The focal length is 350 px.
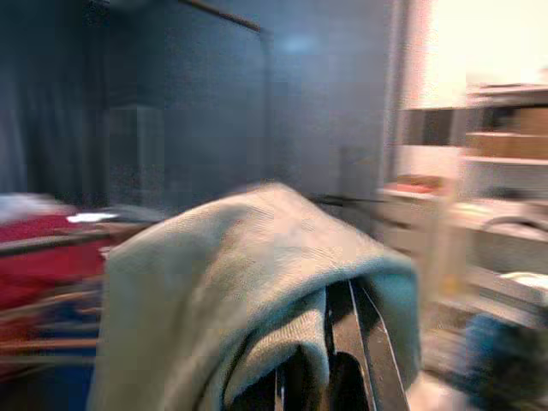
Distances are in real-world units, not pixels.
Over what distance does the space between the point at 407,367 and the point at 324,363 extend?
0.052 metres

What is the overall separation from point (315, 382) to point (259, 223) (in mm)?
49

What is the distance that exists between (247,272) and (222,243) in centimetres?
2.4

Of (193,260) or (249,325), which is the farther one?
(193,260)

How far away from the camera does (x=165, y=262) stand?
10.2 cm

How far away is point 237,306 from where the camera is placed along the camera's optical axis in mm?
75

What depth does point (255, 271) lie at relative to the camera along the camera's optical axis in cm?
8.2

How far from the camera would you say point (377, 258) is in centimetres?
8.5

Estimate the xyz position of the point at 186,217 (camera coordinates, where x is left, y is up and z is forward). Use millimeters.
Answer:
(30, -5, 116)

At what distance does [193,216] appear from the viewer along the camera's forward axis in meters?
0.116

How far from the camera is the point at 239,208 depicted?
114mm

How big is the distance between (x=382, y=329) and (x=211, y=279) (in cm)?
4.5

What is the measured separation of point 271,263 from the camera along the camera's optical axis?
8.2 cm

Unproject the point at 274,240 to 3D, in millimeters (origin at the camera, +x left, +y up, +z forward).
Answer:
(1, -10, 93)

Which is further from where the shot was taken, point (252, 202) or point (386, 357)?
point (252, 202)

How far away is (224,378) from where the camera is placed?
71 mm

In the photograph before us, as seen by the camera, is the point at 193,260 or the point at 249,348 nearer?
the point at 249,348

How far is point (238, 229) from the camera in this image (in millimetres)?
107

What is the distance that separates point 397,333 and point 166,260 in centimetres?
6.8

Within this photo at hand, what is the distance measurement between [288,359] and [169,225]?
0.206ft

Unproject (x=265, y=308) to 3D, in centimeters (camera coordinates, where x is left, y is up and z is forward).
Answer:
(0.2, -2.1, 7.0)
